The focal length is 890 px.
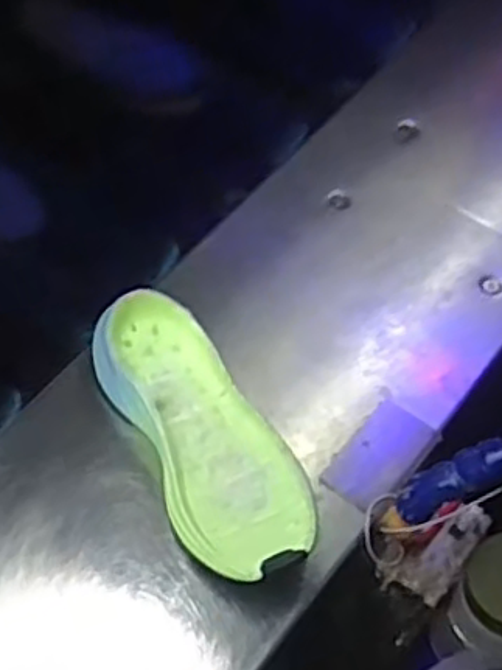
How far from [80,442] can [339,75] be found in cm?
53.7

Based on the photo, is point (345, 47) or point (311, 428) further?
point (345, 47)

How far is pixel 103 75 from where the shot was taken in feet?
2.863

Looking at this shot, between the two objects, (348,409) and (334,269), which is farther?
(334,269)

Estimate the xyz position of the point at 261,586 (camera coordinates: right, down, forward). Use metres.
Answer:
(0.008, 0.160, 0.555)

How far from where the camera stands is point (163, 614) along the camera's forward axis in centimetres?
53.7

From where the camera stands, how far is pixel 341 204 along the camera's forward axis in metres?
0.777

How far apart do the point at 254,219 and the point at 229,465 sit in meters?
0.246

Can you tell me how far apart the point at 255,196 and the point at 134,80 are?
0.190 meters

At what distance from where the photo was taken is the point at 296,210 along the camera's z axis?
766mm

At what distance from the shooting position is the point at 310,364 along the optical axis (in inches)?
26.63

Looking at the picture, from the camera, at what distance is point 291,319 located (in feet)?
2.294

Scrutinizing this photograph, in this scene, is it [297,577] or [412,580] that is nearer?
[297,577]

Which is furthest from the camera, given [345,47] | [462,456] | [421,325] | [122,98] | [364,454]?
[345,47]

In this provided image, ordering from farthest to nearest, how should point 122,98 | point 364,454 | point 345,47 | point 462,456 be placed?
1. point 345,47
2. point 122,98
3. point 364,454
4. point 462,456

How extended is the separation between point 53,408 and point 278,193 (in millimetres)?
279

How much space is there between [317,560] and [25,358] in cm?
29.0

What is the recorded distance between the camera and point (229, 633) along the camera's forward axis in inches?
21.15

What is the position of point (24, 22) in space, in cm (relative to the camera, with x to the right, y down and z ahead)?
(-21.1, -28.3, 86.5)

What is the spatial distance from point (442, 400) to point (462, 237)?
17.3 cm

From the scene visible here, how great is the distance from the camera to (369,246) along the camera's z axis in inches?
29.68

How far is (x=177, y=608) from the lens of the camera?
0.540 meters

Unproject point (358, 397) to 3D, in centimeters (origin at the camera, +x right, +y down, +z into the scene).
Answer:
(7.7, 4.6, 65.6)
